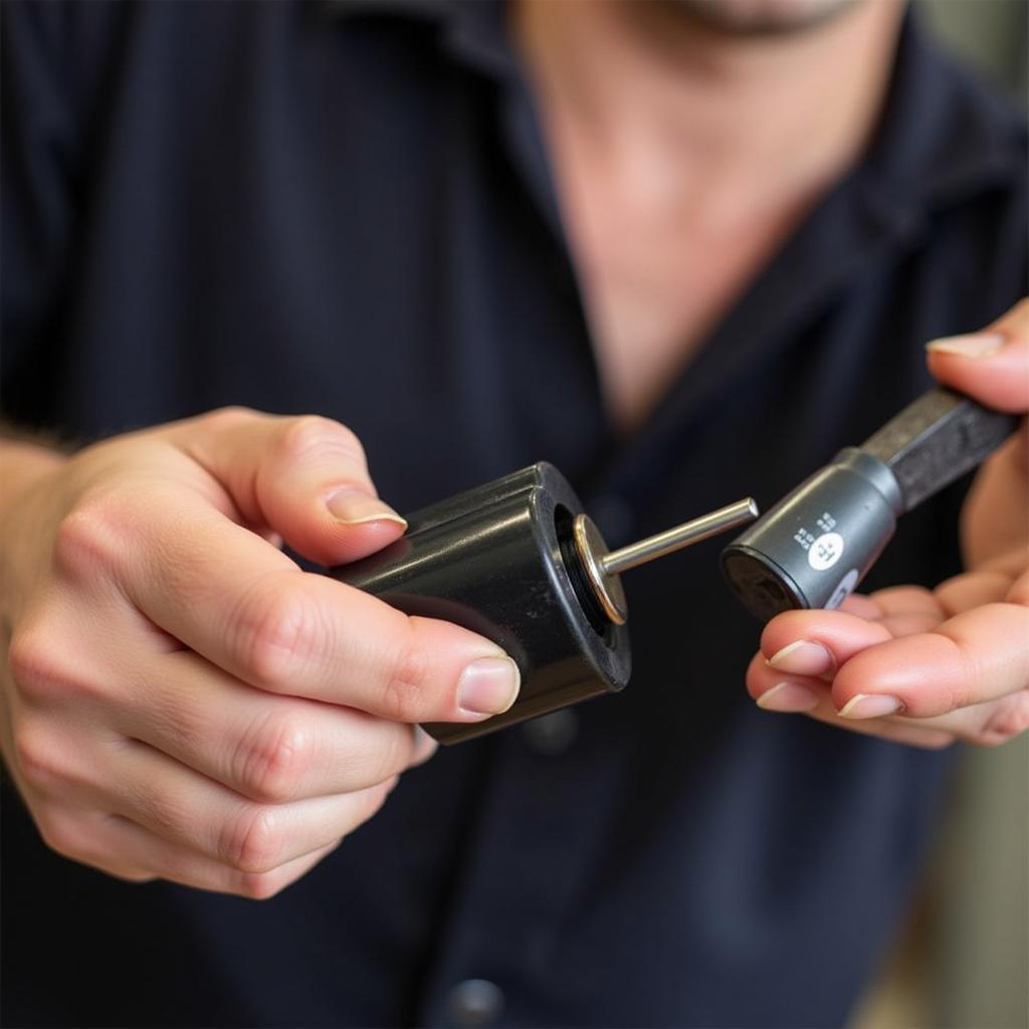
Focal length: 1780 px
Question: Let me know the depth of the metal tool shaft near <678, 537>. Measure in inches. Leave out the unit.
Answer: 14.7

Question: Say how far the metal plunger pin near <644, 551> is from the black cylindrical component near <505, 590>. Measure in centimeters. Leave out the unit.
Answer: 3.5

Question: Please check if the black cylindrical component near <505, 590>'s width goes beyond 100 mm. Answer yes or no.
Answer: no

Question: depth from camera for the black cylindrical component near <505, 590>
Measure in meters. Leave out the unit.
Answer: 0.353

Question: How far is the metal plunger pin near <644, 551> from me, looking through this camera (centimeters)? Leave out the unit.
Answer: 37.1

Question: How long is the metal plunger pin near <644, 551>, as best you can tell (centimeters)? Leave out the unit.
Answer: 3.8

